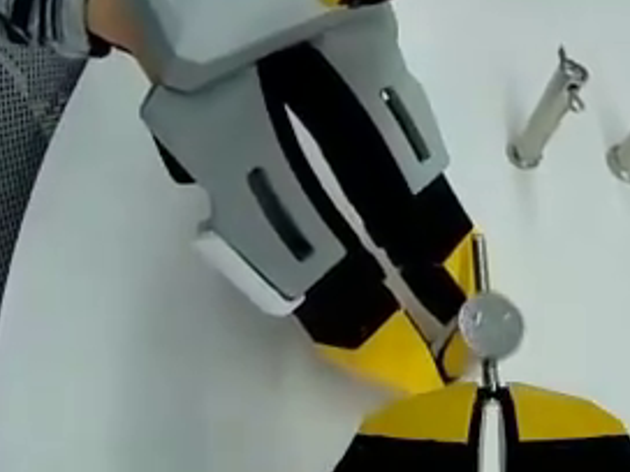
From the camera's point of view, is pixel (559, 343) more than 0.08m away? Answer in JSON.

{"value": true}

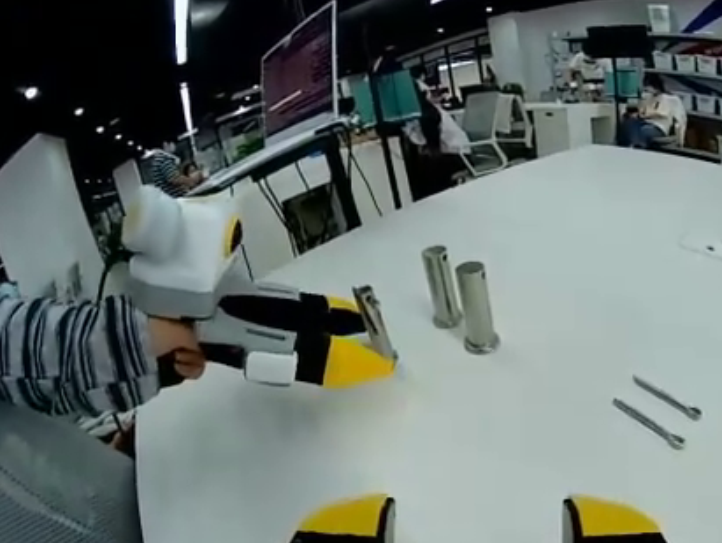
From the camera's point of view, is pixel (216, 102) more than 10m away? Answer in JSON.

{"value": false}

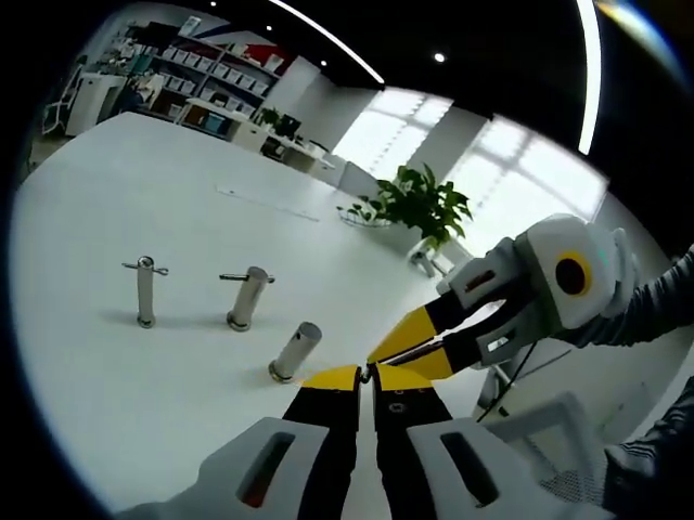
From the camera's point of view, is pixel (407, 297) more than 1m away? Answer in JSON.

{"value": false}

